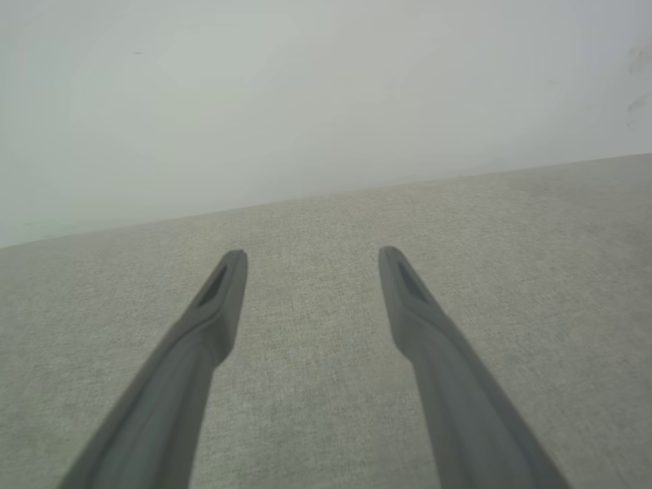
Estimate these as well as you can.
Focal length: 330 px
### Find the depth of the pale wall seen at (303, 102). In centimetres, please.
51 cm

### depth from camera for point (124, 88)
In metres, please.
0.46 m

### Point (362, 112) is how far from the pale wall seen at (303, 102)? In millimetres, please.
96 mm

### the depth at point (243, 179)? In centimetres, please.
56 cm

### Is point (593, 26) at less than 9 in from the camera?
no

